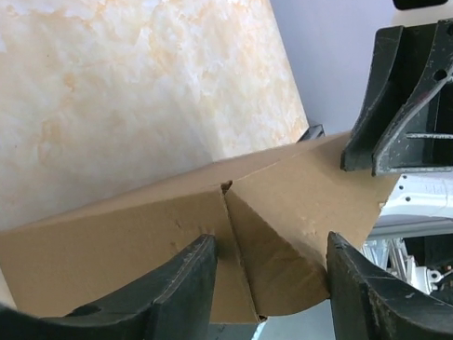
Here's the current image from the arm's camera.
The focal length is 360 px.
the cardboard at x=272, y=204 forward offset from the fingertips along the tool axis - 12 mm
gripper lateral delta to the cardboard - Right by 1 mm
